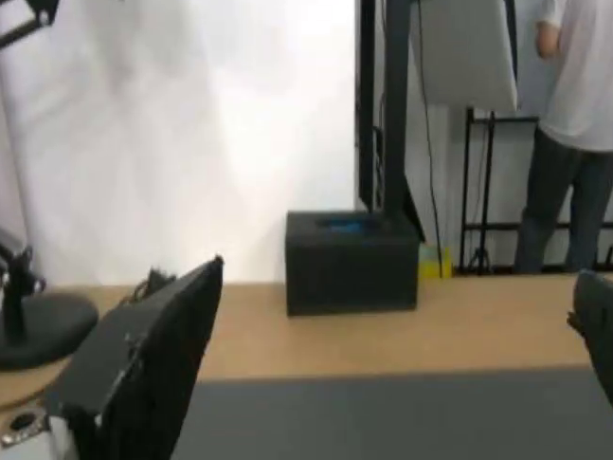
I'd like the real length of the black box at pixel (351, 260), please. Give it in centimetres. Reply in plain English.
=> Measured along its longest side, the black box at pixel (351, 260) is about 19.4 centimeters.
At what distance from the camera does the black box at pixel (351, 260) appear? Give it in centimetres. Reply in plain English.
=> Along the camera's viewing axis, the black box at pixel (351, 260) is 68.0 centimeters out.
